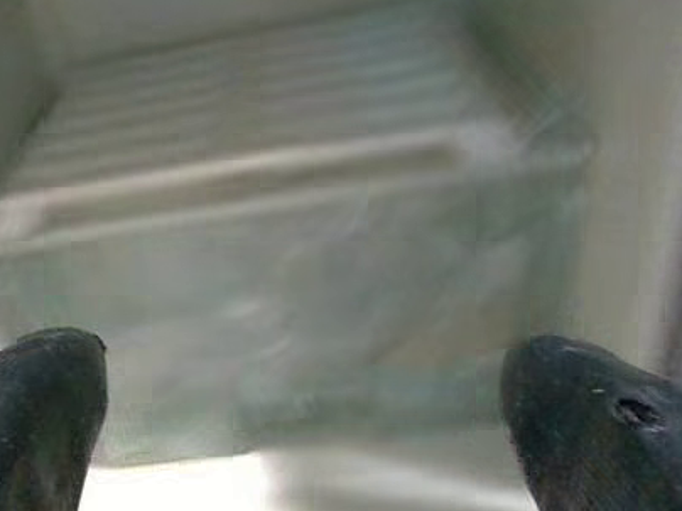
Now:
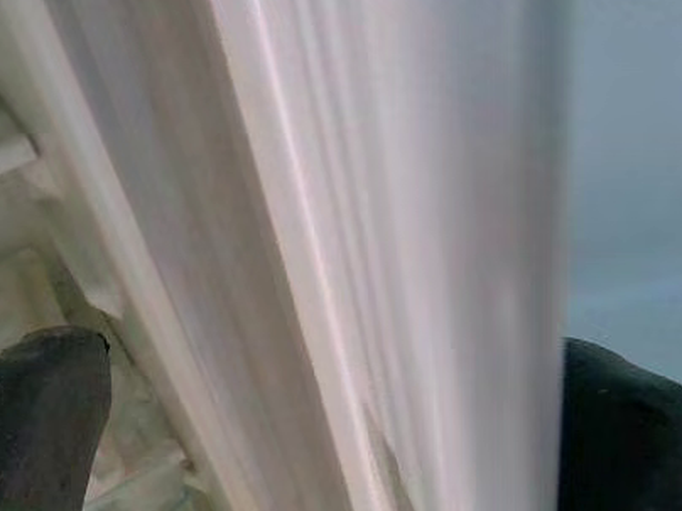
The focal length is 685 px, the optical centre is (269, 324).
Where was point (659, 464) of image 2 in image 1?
on the gripper
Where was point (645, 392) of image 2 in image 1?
on the gripper
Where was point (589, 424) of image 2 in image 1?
on the gripper
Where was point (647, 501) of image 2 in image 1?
on the gripper
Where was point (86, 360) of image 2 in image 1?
on the gripper
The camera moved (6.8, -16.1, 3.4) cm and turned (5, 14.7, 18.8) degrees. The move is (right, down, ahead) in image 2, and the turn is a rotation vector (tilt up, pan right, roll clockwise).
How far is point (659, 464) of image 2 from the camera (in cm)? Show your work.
In image 1: it moves with the camera, so can't triangulate
Depth by eye ≈ 6.5 cm
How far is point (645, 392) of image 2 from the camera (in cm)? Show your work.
In image 1: it moves with the camera, so can't triangulate
Depth by eye ≈ 7.0 cm
